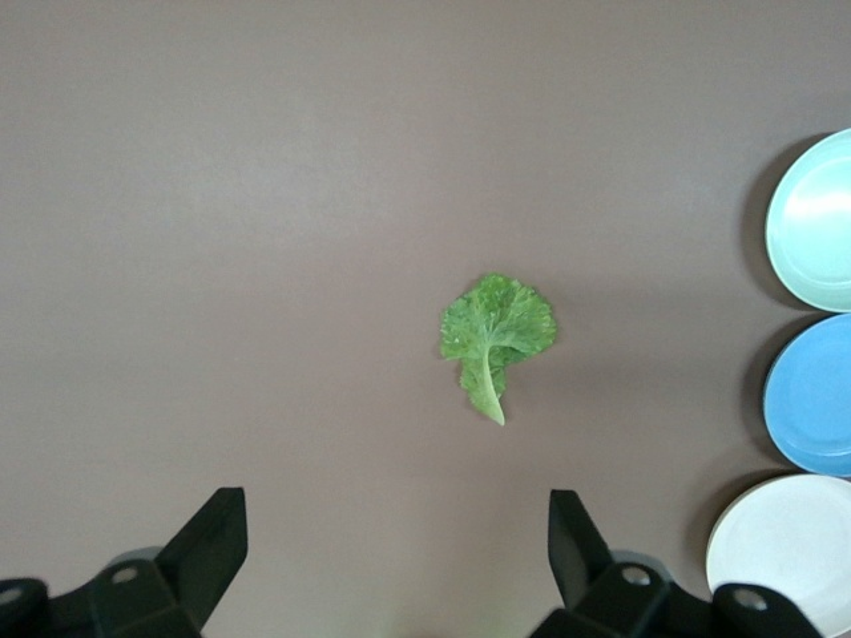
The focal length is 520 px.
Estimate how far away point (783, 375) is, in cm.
59.9
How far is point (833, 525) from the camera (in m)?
0.637
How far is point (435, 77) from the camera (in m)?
0.559
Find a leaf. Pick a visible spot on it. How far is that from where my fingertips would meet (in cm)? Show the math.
Where the fingertips would meet: at (397, 519), depth: about 16.4 cm
Leaf: at (493, 332), depth: about 59.0 cm
Ahead = object depth - fingertip depth = 59.0 - 16.4 = 42.6 cm
Right of the fingertips: about 8.4 cm
Down from the fingertips: about -5.3 cm
Total distance = sqrt(ahead^2 + right^2 + down^2) = sqrt(42.6^2 + 8.4^2 + (-5.3)^2) = 43.7 cm
